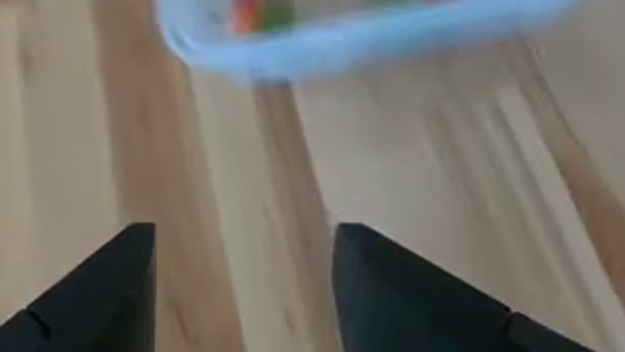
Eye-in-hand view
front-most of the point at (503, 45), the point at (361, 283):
The point at (361, 283)
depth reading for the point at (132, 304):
7.8 cm
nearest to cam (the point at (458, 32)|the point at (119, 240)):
The point at (119, 240)
